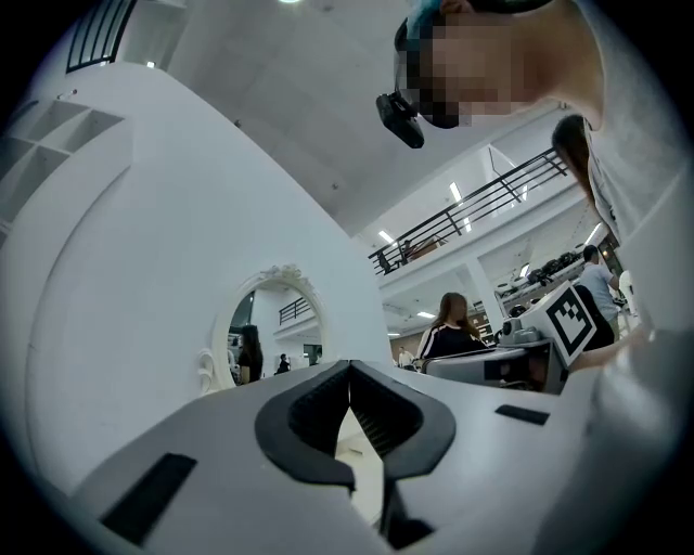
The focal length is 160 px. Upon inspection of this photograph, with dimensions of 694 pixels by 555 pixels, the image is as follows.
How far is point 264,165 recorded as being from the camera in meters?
0.990

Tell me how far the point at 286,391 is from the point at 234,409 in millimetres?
25

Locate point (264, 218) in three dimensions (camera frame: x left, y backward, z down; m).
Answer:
(0.454, -0.806, -0.331)

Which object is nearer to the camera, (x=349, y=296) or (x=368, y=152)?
(x=349, y=296)

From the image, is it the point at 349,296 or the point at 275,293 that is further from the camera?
the point at 349,296

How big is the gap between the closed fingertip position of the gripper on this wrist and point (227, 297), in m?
0.608

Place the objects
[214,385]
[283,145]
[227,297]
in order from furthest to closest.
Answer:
[283,145] → [227,297] → [214,385]

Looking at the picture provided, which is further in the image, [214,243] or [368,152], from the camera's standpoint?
[368,152]

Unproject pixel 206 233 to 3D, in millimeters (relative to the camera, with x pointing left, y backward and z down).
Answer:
(587, -544, -189)

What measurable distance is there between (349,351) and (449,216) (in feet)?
11.252

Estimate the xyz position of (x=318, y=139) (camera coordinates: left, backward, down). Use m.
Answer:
(0.681, -3.130, -3.311)

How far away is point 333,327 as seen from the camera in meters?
0.829

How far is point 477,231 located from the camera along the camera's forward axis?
2293 mm

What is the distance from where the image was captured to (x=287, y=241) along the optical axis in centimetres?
87.1

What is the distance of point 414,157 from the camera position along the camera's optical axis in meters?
3.281

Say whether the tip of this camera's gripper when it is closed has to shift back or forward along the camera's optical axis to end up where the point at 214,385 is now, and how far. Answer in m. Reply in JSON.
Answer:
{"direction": "forward", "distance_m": 0.251}

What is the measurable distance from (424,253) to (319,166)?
10.795 feet

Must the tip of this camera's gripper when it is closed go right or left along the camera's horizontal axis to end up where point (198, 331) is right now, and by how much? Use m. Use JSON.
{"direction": "left", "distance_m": 0.496}

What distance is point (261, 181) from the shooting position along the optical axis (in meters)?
0.907

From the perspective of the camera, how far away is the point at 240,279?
0.587 m

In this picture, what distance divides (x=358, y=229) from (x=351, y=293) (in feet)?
12.972

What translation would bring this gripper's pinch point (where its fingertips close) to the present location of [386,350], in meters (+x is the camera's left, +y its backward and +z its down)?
(-0.283, -1.013, 0.478)

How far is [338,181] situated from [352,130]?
130.7cm

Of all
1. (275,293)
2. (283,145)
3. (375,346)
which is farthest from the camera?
(283,145)

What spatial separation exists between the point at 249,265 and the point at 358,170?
410.7cm

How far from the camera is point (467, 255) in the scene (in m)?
2.399

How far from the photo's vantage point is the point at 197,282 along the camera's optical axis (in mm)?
465
